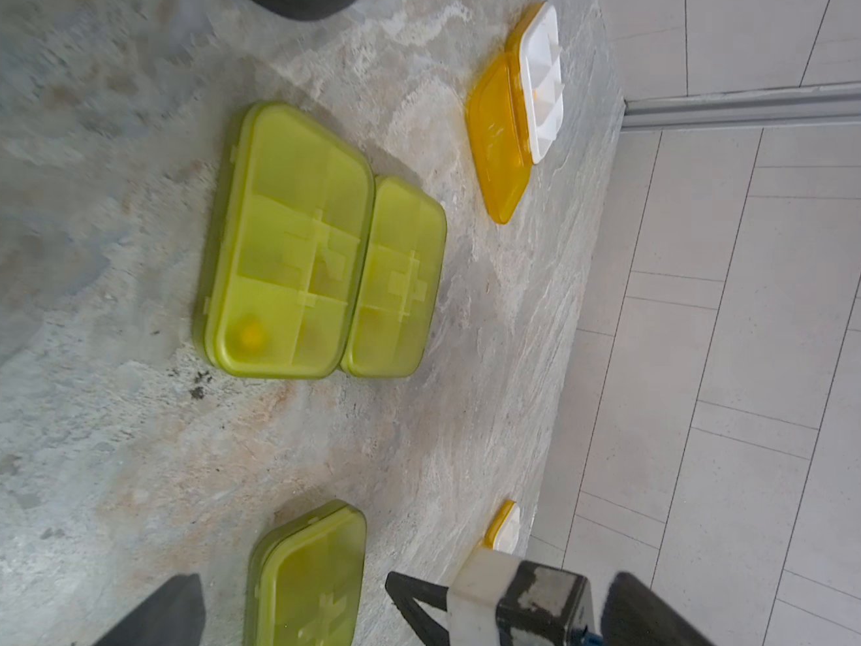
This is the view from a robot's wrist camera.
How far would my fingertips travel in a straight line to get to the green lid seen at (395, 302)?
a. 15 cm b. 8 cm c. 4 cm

a

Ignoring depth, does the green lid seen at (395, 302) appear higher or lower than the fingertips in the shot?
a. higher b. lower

a

